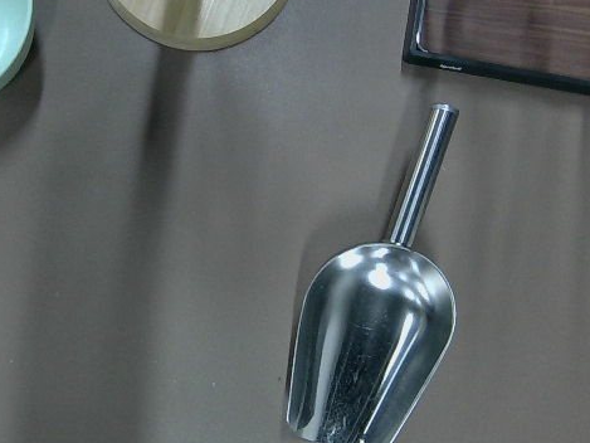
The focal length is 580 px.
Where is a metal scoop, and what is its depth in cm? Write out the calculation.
Location: (376, 315)
Edges: (341, 253), (455, 313)
Apparent size = sqrt((455 - 341)**2 + (313 - 253)**2) = 129 px
True size ~ 8.1 cm
Depth = focal length * true size / apparent size = 580 * 8.1 / 129 = 36.4 cm
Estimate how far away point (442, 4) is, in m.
0.42
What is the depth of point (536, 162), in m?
0.42
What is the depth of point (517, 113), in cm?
42.5
